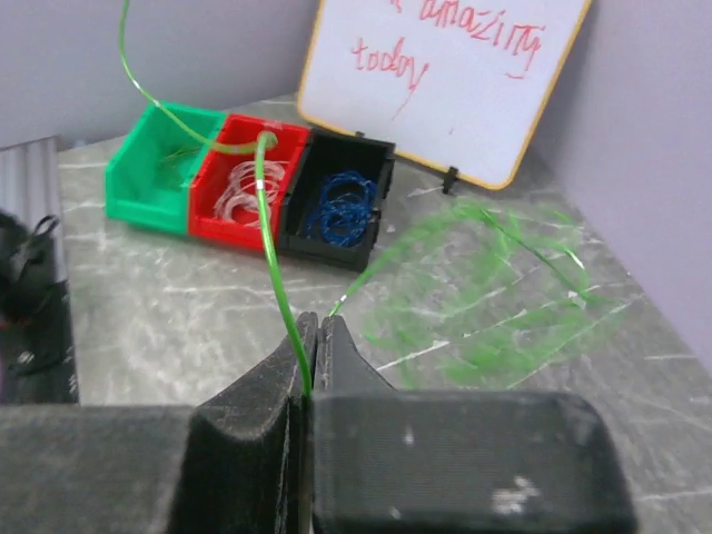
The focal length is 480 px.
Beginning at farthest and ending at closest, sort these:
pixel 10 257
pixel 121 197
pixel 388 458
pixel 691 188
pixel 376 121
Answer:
pixel 376 121, pixel 121 197, pixel 691 188, pixel 10 257, pixel 388 458

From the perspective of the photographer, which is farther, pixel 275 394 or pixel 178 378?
pixel 178 378

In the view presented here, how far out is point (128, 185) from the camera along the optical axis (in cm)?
66.0

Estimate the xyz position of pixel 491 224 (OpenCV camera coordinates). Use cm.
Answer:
(19.0, -6.1, 68.6)

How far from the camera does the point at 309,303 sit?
2.016ft

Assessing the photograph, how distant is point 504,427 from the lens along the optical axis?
1.30 inches

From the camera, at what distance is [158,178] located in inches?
28.00

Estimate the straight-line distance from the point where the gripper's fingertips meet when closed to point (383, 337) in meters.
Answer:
0.452

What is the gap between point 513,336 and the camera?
1.962 ft

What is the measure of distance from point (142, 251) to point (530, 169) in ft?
1.897

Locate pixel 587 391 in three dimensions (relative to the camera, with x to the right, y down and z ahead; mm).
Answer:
(268, 143, 564)

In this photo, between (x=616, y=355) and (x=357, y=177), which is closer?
(x=616, y=355)

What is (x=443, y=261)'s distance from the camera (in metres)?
0.651

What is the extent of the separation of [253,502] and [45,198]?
78.8 cm

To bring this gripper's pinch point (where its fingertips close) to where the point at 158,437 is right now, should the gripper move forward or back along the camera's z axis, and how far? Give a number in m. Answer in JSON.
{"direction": "back", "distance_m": 0.117}

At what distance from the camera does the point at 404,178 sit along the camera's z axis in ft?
2.381

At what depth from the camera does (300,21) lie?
75.1 centimetres

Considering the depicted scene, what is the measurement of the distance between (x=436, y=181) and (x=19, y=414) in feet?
2.357

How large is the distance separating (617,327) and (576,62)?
0.347 meters

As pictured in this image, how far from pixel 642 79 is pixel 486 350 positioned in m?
0.360

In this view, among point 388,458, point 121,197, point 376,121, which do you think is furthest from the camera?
point 376,121

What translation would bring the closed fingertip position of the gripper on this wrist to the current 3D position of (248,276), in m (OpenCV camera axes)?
(-0.132, -0.006, 0.484)

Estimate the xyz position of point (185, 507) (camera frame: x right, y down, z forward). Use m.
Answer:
(-0.012, 0.017, 0.034)

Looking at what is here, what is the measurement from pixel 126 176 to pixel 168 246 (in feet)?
0.372

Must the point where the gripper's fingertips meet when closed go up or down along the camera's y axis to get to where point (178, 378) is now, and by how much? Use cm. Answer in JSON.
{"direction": "down", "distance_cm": 11.3}

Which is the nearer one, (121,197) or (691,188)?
(691,188)

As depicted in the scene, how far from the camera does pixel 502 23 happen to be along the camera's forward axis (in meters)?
0.619
